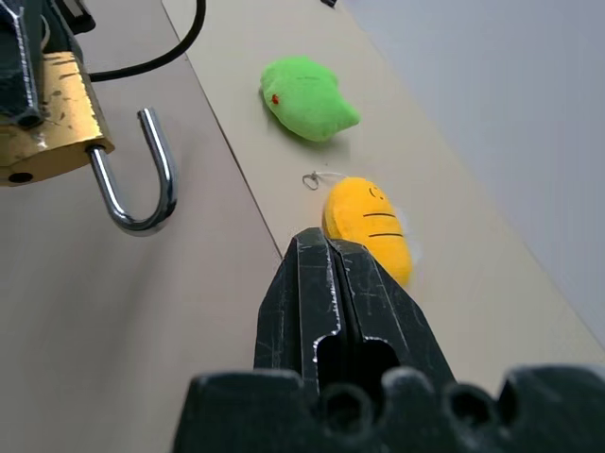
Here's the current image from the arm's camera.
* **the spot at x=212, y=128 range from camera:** 309 mm
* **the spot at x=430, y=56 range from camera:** 566 mm
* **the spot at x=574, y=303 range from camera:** 453 mm
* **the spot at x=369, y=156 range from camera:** 410 mm
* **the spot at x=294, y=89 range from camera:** 339 mm
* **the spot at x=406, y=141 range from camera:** 484 mm
